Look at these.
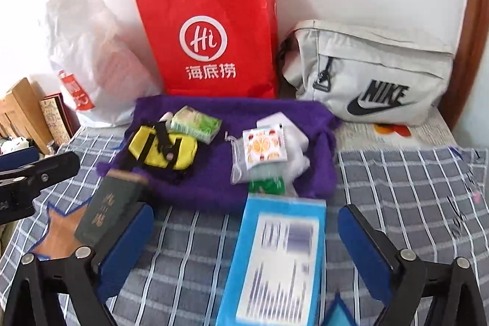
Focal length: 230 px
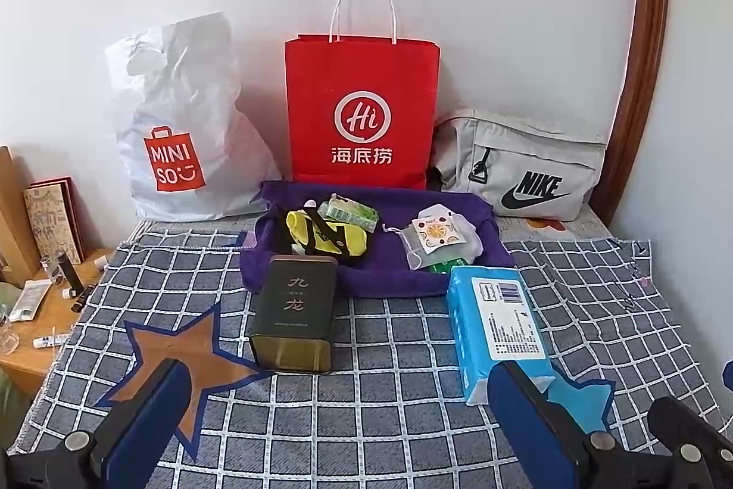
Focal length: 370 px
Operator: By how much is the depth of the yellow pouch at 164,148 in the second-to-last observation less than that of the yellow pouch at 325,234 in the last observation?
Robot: 14.8 centimetres
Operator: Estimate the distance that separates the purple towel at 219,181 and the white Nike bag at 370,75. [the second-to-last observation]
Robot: 30.3 centimetres
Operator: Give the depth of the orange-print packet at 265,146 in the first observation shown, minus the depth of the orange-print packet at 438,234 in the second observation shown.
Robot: -17.8 centimetres
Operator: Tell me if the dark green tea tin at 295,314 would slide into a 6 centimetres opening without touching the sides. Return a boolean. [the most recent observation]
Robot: false
